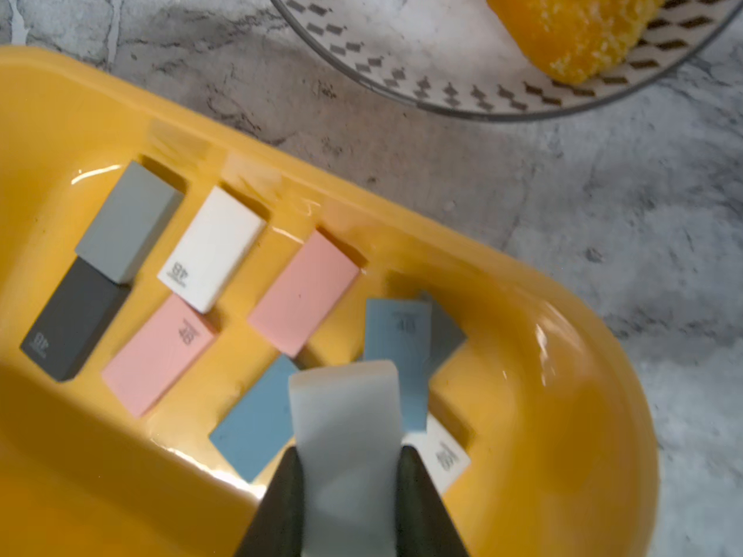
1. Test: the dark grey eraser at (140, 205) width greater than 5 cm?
No
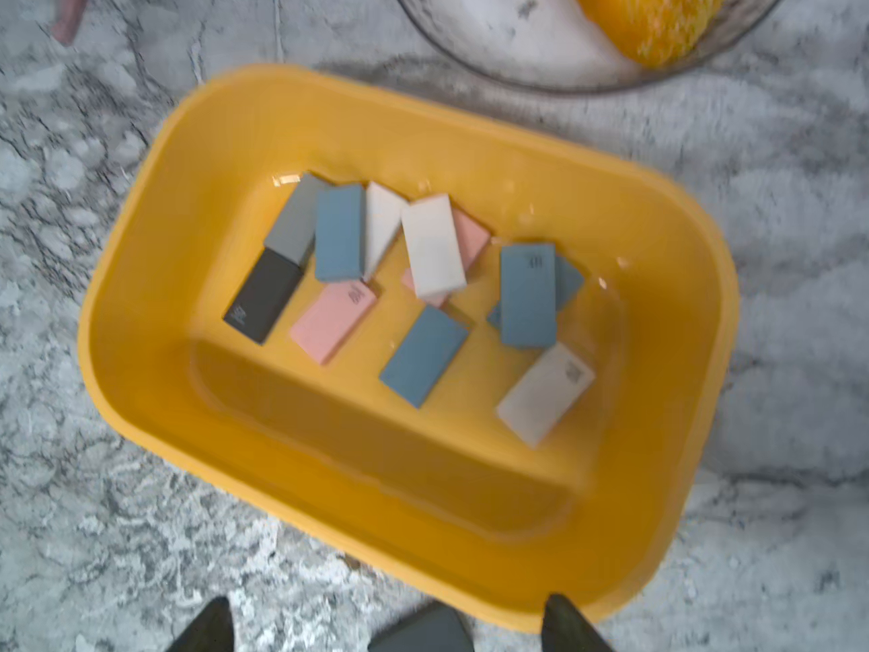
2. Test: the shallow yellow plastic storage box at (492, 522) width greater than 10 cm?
Yes
